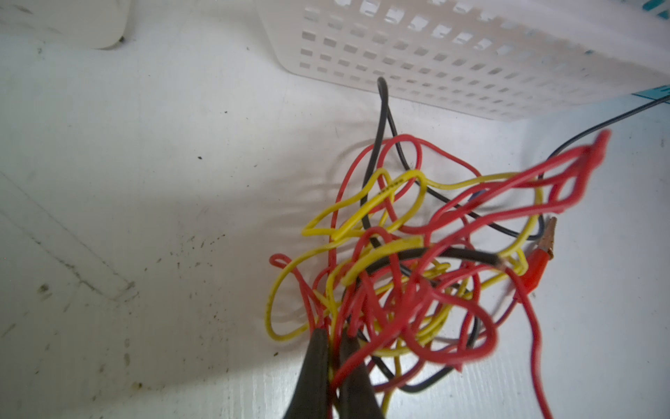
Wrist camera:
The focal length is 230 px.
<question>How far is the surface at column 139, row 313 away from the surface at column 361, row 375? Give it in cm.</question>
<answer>12.1 centimetres</answer>
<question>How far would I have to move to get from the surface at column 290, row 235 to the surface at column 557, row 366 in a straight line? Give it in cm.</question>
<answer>21.3 centimetres</answer>
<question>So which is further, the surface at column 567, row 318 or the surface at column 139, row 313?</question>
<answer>the surface at column 567, row 318</answer>
